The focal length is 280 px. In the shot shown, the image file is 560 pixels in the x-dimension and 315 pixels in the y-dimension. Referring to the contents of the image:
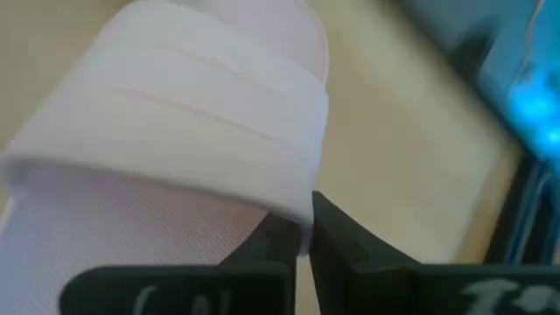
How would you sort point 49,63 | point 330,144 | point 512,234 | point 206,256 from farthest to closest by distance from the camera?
point 512,234 > point 330,144 > point 49,63 > point 206,256

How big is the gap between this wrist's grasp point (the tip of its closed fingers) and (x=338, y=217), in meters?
0.03

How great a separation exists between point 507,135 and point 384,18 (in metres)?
0.24

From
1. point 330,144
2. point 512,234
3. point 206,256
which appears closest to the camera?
point 206,256

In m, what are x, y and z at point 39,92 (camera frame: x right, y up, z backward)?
(-0.172, 0.046, -0.202)

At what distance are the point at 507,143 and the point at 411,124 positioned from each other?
0.577 feet

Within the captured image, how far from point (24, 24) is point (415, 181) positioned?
0.38 m

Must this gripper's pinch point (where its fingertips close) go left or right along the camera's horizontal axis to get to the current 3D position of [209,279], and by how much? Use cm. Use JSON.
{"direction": "left", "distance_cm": 1.9}

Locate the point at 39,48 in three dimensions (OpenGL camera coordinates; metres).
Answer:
(-0.176, 0.079, -0.207)

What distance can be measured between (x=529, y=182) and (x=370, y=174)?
0.24 metres

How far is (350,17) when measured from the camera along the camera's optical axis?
329mm

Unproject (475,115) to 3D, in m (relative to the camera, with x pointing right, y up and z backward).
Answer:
(0.261, 0.056, -0.378)

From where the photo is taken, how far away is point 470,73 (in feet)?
1.17

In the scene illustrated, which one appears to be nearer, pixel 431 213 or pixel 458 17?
pixel 431 213

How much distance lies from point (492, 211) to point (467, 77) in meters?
0.17

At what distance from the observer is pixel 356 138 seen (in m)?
0.30

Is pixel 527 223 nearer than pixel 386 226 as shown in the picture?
No

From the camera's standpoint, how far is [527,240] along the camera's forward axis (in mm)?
340

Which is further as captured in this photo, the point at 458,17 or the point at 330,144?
the point at 458,17

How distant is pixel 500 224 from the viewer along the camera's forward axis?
0.35 metres

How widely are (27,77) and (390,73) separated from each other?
0.34m

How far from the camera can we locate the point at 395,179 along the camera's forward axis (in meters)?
0.31

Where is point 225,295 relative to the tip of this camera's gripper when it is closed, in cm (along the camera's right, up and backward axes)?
(-1.8, 0.1, 7.3)

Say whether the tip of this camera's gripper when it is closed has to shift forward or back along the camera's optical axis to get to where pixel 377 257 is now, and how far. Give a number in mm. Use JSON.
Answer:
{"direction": "back", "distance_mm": 50}

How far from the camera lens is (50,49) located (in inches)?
8.25

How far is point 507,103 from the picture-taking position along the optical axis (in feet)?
1.21

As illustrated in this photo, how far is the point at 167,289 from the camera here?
35mm
